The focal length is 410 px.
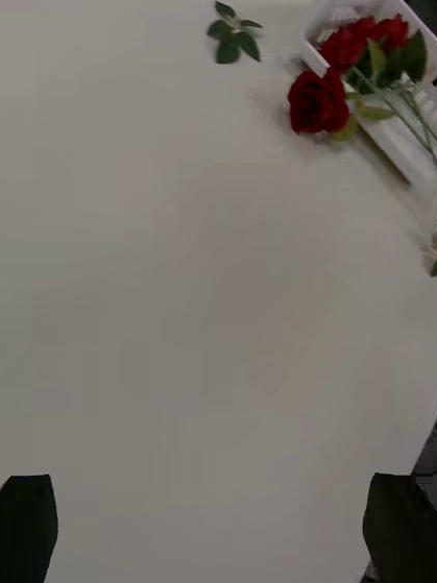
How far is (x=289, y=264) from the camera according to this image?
476 mm

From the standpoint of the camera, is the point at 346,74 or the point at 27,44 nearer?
the point at 27,44

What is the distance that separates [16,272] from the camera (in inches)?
12.80

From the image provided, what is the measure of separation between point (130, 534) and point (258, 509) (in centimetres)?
10.7

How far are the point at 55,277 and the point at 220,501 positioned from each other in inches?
8.84

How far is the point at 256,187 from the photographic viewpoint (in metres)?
0.509

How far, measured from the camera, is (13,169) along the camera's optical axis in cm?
36.3

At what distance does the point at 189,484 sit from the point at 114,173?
299 mm

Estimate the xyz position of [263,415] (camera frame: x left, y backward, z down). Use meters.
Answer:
(-0.041, -0.375, 0.113)

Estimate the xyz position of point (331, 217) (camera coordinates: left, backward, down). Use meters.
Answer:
(-0.152, -0.554, -0.101)

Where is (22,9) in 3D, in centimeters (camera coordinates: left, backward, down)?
(22.4, -45.4, -32.3)

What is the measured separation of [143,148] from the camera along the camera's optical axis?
0.448 meters

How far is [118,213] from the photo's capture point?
0.396 metres

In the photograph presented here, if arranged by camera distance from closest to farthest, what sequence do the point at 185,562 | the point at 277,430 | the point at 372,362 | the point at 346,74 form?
the point at 185,562, the point at 277,430, the point at 372,362, the point at 346,74

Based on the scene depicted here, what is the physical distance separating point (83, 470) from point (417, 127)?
838 mm

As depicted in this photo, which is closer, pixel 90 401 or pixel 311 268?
pixel 90 401

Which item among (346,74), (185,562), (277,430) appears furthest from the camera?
(346,74)

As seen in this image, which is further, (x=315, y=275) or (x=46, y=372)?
(x=315, y=275)

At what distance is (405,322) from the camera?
1.740 feet

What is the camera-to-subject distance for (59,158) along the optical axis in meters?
0.392

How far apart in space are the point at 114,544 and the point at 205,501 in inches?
2.92

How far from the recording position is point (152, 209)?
0.418 meters

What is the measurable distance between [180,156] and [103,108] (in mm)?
99
